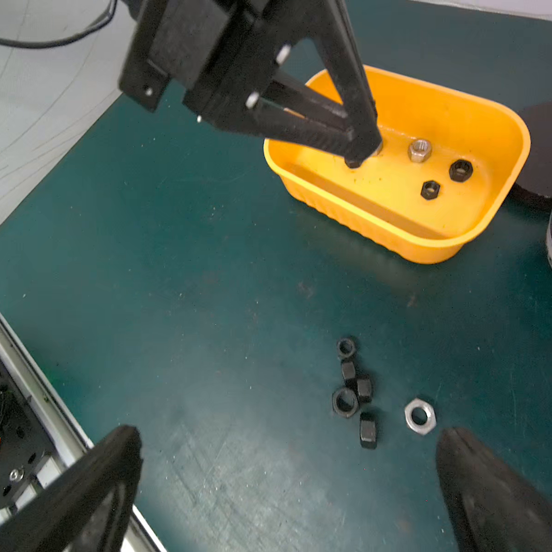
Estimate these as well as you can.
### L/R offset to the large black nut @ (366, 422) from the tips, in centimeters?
7.2 centimeters right, approximately.

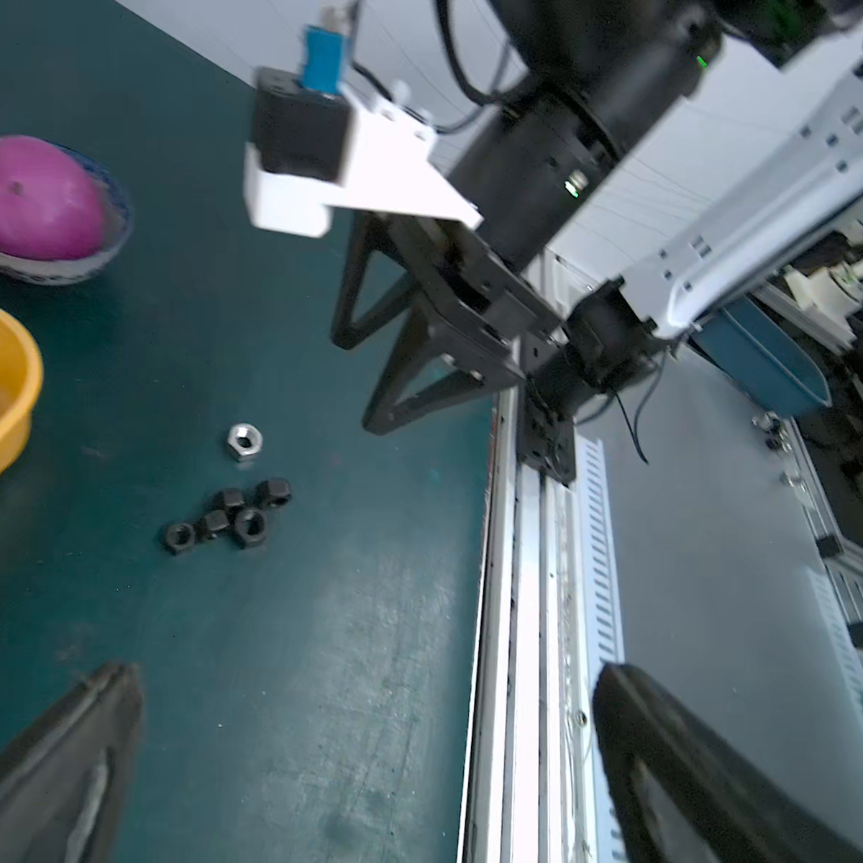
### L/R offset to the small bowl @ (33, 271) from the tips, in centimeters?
21.8 centimeters left, approximately.

